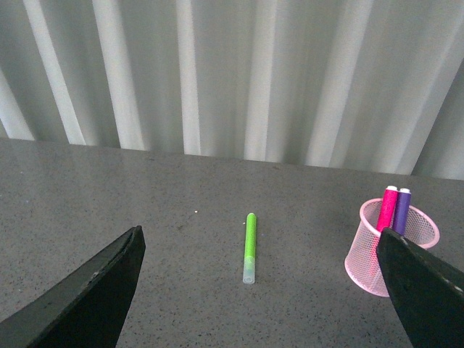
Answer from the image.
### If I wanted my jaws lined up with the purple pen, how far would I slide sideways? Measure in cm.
right by 20.3 cm

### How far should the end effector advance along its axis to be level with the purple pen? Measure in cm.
21.6 cm

